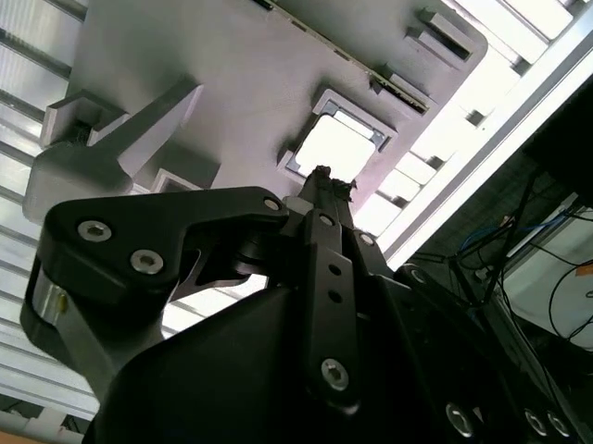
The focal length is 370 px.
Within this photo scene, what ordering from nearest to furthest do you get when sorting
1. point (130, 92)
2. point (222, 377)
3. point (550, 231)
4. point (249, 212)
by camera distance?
point (222, 377) → point (249, 212) → point (130, 92) → point (550, 231)

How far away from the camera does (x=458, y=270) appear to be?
46.58 inches

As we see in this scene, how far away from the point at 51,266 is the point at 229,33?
0.636ft

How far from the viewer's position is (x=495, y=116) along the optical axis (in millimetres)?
252

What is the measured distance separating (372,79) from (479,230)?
4.044 feet

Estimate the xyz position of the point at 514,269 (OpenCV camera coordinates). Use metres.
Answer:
(0.736, 0.165, 1.220)

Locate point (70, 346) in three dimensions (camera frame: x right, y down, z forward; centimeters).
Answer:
(-4.5, 2.5, 7.3)

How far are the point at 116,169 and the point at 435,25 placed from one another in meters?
0.18

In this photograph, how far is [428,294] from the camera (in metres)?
0.11

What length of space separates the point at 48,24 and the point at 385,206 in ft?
0.85

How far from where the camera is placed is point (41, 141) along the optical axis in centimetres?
21.9

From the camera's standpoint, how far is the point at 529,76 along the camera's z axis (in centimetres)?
23.7

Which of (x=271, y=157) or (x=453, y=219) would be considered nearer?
(x=271, y=157)

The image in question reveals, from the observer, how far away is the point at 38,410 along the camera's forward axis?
81.9 centimetres

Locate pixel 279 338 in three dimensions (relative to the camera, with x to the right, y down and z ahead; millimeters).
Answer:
(-3, 24, 75)

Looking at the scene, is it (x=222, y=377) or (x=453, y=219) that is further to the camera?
(x=453, y=219)

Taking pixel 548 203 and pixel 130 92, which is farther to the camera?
pixel 548 203

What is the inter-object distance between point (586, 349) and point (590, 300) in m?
0.31

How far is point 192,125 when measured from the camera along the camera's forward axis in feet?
0.83

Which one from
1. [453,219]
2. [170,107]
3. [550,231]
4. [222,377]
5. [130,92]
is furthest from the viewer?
[453,219]

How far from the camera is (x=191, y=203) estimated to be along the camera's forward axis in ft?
0.32

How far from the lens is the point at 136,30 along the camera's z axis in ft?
0.72

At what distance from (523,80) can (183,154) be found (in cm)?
23.3
